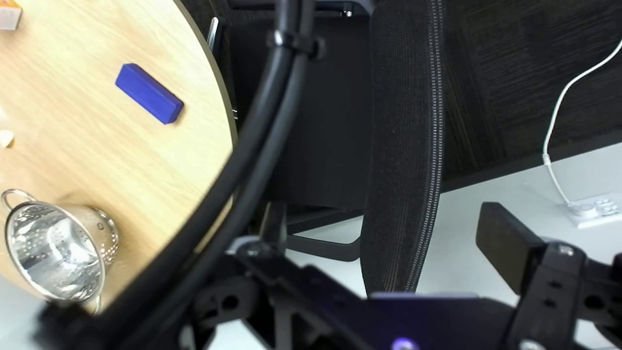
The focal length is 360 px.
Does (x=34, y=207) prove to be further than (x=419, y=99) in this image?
Yes

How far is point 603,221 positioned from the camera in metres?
0.83

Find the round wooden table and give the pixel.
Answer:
(96, 160)

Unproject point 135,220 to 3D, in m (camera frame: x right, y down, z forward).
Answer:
(-0.405, 0.103, 0.812)

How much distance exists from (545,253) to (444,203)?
1.14 metres

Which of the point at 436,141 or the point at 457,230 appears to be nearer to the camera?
the point at 436,141

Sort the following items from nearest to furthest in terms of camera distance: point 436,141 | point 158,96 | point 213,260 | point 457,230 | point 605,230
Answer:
point 213,260 < point 436,141 < point 158,96 < point 605,230 < point 457,230

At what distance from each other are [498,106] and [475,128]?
105mm

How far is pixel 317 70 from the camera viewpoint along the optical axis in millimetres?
854

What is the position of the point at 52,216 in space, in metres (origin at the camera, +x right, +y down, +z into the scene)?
(-0.569, 0.088, 0.778)

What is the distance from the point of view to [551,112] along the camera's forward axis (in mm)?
1206

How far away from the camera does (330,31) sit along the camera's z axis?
32.31 inches

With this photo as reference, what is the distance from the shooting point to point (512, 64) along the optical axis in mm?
1199

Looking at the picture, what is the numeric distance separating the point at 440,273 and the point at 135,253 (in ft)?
2.43

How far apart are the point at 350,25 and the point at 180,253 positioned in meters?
0.81

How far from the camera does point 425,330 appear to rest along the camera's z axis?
0.275 ft

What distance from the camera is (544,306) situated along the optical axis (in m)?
0.08

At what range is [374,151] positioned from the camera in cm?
59.8
